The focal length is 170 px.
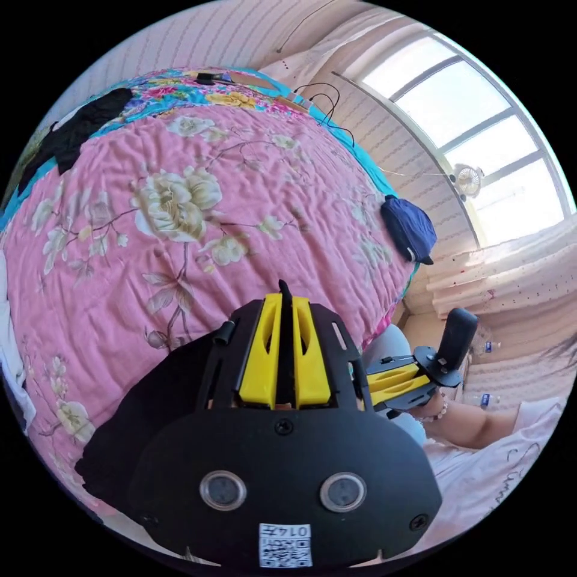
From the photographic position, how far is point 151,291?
186mm

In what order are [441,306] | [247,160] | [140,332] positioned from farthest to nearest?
[441,306] > [247,160] > [140,332]

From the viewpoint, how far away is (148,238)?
0.198 m

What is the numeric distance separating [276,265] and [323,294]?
0.102 meters

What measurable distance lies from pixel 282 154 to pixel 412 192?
4.069 ft

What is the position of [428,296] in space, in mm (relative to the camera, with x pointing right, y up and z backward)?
(1316, -23, -1292)

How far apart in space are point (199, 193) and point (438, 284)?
1575 mm

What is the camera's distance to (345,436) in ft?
0.139

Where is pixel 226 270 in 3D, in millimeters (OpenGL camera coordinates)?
(-93, 34, -236)

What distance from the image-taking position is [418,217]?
528mm

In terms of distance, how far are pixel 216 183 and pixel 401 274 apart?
1.879 ft

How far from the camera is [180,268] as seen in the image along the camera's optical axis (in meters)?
0.207

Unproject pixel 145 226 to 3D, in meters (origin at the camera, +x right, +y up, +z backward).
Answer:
(-0.231, 0.108, -0.197)

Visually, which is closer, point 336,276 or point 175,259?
point 175,259

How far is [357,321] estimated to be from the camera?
0.341 meters

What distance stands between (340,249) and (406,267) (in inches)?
13.32

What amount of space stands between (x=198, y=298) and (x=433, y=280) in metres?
1.622

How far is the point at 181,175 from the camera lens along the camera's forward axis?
23.3cm

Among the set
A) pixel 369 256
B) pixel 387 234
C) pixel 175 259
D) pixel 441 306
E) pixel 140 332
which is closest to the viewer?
pixel 140 332

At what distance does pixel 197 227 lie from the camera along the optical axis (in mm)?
235

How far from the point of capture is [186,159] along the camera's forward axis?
23.7 centimetres

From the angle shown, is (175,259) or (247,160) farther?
(247,160)

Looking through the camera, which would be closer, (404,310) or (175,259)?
(175,259)
